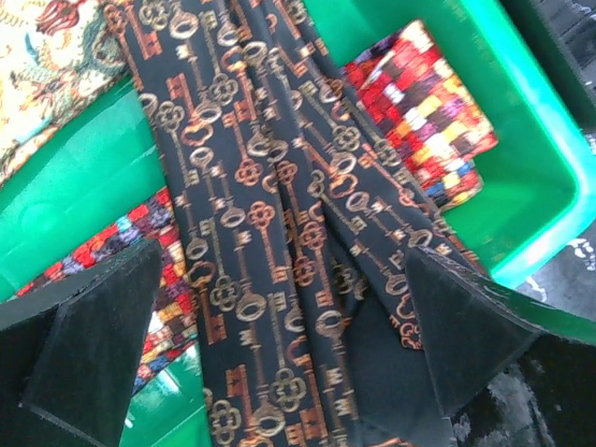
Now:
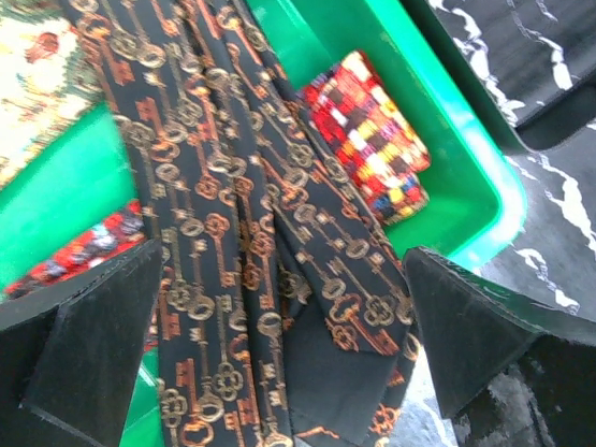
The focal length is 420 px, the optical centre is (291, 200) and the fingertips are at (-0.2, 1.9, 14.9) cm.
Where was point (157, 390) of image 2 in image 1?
[204, 401]
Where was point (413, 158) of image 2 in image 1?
[480, 138]
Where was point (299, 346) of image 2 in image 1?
[359, 347]
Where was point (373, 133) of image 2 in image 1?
[436, 110]
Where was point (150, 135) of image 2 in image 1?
[182, 116]
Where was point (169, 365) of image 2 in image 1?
[216, 373]
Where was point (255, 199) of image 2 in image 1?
[301, 186]
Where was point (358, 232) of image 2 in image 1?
[418, 222]
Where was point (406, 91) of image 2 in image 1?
[470, 65]
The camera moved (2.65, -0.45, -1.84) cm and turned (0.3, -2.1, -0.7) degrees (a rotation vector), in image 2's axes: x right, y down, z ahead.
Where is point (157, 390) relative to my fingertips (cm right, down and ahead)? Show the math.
Match in image 1: (204, 401)
Lens distortion: small
With the camera's turn undone = (204, 401) rotated by (-0.3, 2.1, 0.7) degrees = (217, 401)
Parallax in x = 217 - 157 = 60 px
Pixels from centre = 217 - 291 = -74 px
Depth = (focal length * move right - pixels from centre * move ahead) / parallax = (420 * 2.65 - (-74) * (-1.84)) / 60 = (1113 - 136.16) / 60 = 976.84 / 60 = 16.3 cm
Right of the camera = (x - centre x) * depth / focal length = (157 - 291) * 16.3 / 420 = -5.2 cm
Down from the camera = (y - centre y) * depth / focal length = (390 - 200) * 16.3 / 420 = 7.4 cm
Offset = (right, down, depth) - fingertips = (-5.2, 7.4, 16.3) - (-0.2, 1.9, 14.9) = (-5.0, 5.5, 1.4) cm
Would closing now pinch that exact spot? no
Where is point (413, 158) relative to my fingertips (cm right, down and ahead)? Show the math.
Match in image 1: (480, 138)
Lens distortion: small
With the camera's turn undone = (480, 138) rotated by (-0.3, 2.1, 0.7) degrees = (499, 142)
Parallax in x = 499 - 413 = 86 px
Pixels from centre = 499 - 291 = 208 px
Depth = (focal length * move right - pixels from centre * move ahead) / parallax = (420 * 2.65 - 208 * (-1.84)) / 86 = (1113 - (-382.72)) / 86 = 1495.72 / 86 = 17.4 cm
Right of the camera = (x - centre x) * depth / focal length = (413 - 291) * 17.4 / 420 = 5.1 cm
Down from the camera = (y - centre y) * depth / focal length = (158 - 200) * 17.4 / 420 = -1.7 cm
Offset = (right, down, depth) - fingertips = (5.1, -1.7, 17.4) - (-0.2, 1.9, 14.9) = (5.3, -3.6, 2.5) cm
Would closing now pinch that exact spot? no
